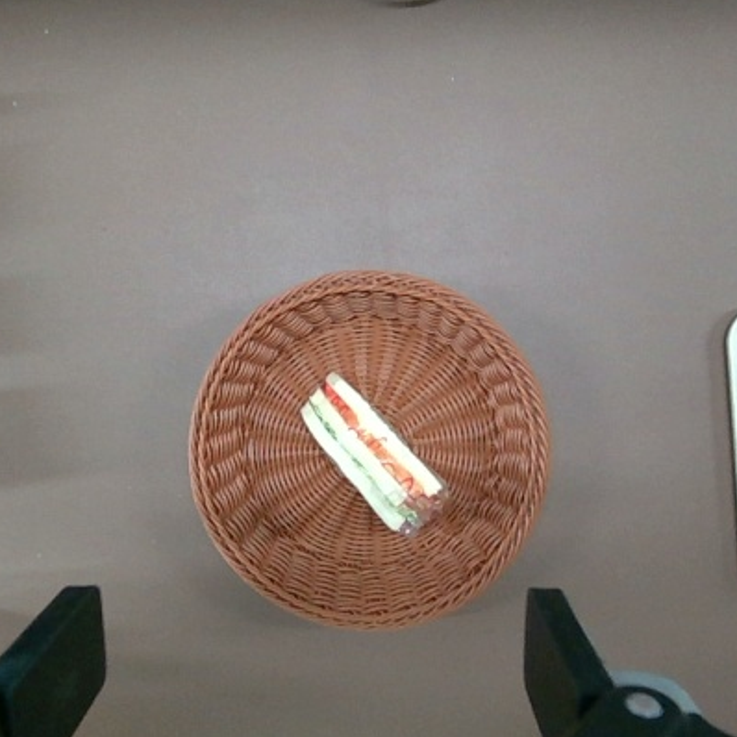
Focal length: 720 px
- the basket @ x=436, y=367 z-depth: 62.3 centimetres
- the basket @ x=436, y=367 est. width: 29.3 centimetres
